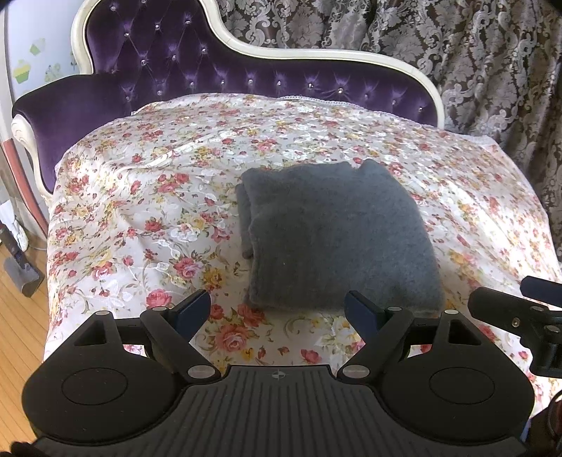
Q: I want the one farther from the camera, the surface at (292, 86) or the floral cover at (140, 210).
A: The surface at (292, 86)
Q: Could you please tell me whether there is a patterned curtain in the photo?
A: Yes, a patterned curtain hangs in the background.
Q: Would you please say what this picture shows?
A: The picture shows a grey piece of fabric lying on a floral bed cover, with a purple tufted headboard behind it and black gripper parts in the foreground.
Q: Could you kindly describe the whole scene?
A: A bed with a floral cover and a dark purple tufted headboard edged in white fills most of the view, and a partly folded grey cloth item lies on it. A patterned grey curtain hangs behind the bed, and a wooden floor is visible on the left. Black gripper parts extend across the bottom of the photo, with another black device at the right edge.
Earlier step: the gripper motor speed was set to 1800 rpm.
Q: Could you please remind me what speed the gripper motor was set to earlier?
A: The gripper motor was set to 1800 rpm.
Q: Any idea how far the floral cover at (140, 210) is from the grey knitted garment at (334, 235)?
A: 0.230 m
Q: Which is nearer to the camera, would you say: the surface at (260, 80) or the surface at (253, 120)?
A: The surface at (253, 120)
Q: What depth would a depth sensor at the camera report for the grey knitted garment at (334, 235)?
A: 0.225 m
